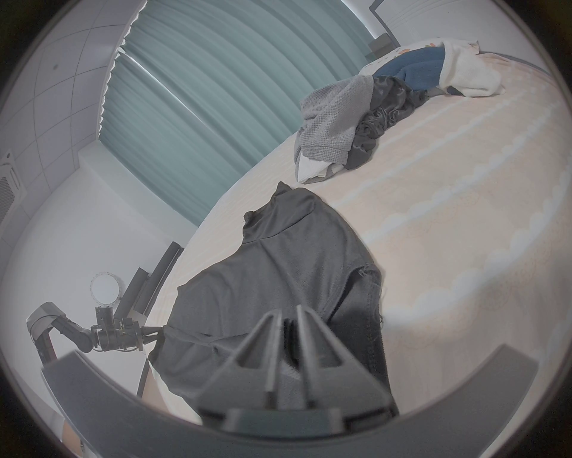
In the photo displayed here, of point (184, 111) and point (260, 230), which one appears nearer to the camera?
point (260, 230)

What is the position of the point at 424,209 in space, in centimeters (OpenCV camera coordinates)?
(12.8, -1.8, 11.3)

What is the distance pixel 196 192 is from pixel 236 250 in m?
2.033

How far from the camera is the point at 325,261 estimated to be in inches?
6.15

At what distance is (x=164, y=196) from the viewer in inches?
80.30

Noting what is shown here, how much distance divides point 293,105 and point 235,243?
1357mm

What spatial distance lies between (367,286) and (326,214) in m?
0.110

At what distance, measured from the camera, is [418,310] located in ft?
0.251

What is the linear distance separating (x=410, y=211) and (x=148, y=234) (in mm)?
2796

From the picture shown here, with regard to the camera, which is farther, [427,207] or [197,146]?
[197,146]

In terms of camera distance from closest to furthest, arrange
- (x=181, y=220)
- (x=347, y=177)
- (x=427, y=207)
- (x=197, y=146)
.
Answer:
1. (x=427, y=207)
2. (x=347, y=177)
3. (x=197, y=146)
4. (x=181, y=220)

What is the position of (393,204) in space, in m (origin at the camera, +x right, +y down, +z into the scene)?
(0.114, -0.026, 0.141)

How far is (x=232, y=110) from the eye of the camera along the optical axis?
118.3 centimetres

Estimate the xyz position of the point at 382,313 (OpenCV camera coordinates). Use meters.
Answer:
(0.071, 0.061, 0.093)

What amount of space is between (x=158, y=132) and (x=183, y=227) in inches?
59.62

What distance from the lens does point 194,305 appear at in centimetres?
31.0

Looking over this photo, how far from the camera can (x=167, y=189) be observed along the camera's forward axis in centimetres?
193.9

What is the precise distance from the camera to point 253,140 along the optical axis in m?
1.389

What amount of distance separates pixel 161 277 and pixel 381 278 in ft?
8.420

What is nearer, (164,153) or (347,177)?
(347,177)

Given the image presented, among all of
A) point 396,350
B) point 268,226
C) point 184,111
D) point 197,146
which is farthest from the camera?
point 197,146

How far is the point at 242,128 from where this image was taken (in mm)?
1310

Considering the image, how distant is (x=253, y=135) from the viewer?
53.38 inches
